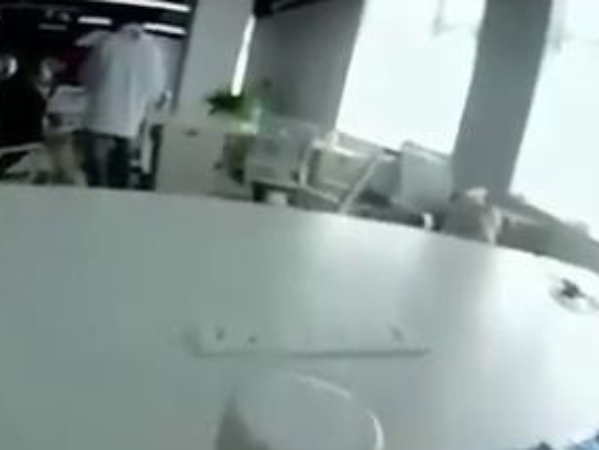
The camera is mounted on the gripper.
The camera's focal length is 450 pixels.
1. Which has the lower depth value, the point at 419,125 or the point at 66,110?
the point at 66,110
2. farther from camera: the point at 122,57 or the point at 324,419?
the point at 122,57
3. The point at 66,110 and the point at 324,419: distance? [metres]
~2.94 m
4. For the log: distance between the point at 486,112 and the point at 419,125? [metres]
~0.77 m
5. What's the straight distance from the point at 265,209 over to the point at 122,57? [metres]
~1.64 m
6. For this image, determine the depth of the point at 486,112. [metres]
~2.94 m
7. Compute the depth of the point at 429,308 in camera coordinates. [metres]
~0.67 m
